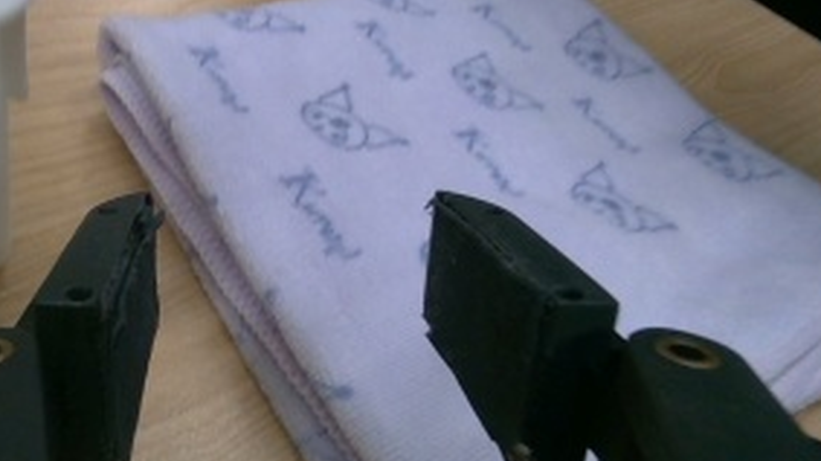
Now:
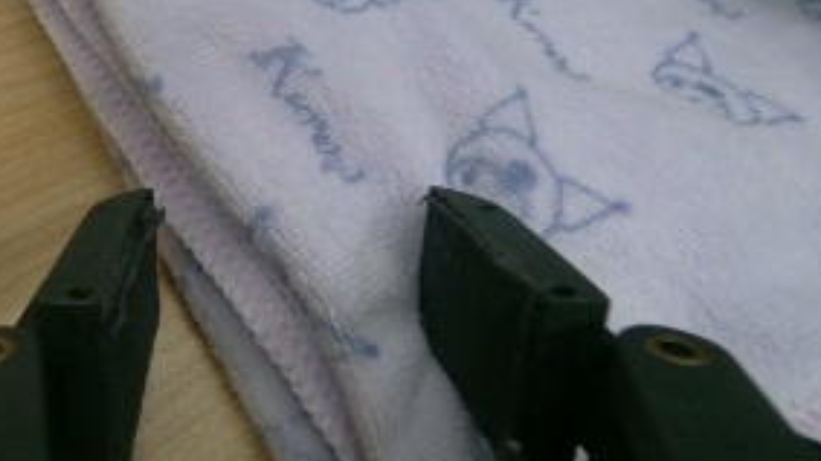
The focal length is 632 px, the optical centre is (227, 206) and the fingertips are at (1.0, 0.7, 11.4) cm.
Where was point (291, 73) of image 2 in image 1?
[307, 191]
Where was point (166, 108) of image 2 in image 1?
[220, 217]
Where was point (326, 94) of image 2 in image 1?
[330, 205]
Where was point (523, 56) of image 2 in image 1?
[475, 179]
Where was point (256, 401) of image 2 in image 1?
[292, 422]
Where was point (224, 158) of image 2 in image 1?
[259, 250]
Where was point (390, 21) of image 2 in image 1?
[378, 156]
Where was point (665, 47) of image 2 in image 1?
[581, 172]
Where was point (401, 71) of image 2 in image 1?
[385, 191]
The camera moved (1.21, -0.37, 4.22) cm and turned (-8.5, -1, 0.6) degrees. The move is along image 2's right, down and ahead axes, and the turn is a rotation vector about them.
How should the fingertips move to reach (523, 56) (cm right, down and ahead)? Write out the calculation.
Match in image 1: (475, 179)
Lens distortion: small
Without the rotation = (475, 179) rotated by (8.5, 1, -0.6) degrees = (492, 80)
Disparity in x = 492 - 523 = -31 px
Pixels from centre = 492 - 227 = 265 px
Depth = (focal length * move right - pixels from centre * move ahead) / disparity = (632 * 1.21 - 265 * 4.22) / (-31) = (764.72 - 1118.3) / (-31) = -353.58 / (-31) = 11.4 cm
Right of the camera = (x - centre x) * depth / focal length = (523 - 227) * 11.4 / 632 = 5.3 cm
Down from the camera = (y - centre y) * depth / focal length = (56 - 206) * 11.4 / 632 = -2.7 cm
Offset = (right, down, depth) - fingertips = (5.3, -2.7, 11.4) - (1.0, 0.7, 11.4) = (4.3, -3.4, 0.0) cm
If I closed now, would that point be between the fingertips? no
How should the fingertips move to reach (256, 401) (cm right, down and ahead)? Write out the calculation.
Match in image 1: (292, 422)
Lens distortion: small
Without the rotation = (292, 422) rotated by (8.5, 1, -0.6) degrees = (302, 321)
Disparity in y = 321 - 401 = -80 px
Pixels from centre = 321 - 206 = 115 px
Depth = (focal length * move down - pixels from centre * move ahead) / disparity = (632 * (-0.37) - 115 * 4.22) / (-80) = (-233.84 - 485.3) / (-80) = -719.14 / (-80) = 9.0 cm
Right of the camera = (x - centre x) * depth / focal length = (256 - 227) * 9.0 / 632 = 0.4 cm
Down from the camera = (y - centre y) * depth / focal length = (401 - 206) * 9.0 / 632 = 2.8 cm
Offset = (right, down, depth) - fingertips = (0.4, 2.8, 9.0) - (1.0, 0.7, 11.4) = (-0.6, 2.1, -2.4) cm
If I closed now, would that point be between the fingertips? maybe
